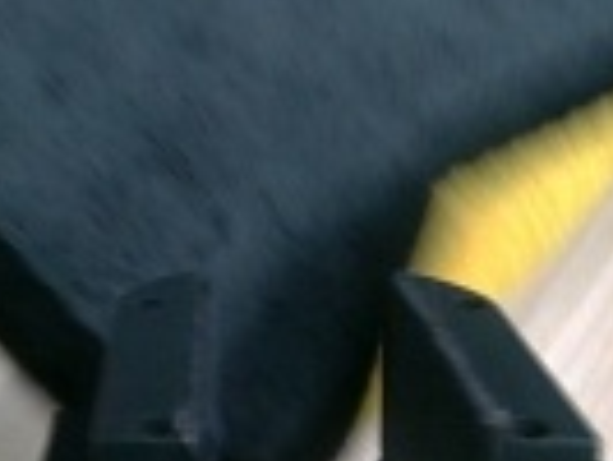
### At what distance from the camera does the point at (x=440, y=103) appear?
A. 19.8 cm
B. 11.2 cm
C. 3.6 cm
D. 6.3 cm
A

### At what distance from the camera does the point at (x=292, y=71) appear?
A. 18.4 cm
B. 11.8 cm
A

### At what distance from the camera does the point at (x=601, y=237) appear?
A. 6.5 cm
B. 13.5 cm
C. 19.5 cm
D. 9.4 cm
C

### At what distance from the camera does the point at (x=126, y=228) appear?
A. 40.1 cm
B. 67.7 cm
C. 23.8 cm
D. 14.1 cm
D

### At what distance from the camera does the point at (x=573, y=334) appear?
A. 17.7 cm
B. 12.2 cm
A

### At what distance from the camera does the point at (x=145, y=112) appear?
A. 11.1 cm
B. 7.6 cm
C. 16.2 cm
C

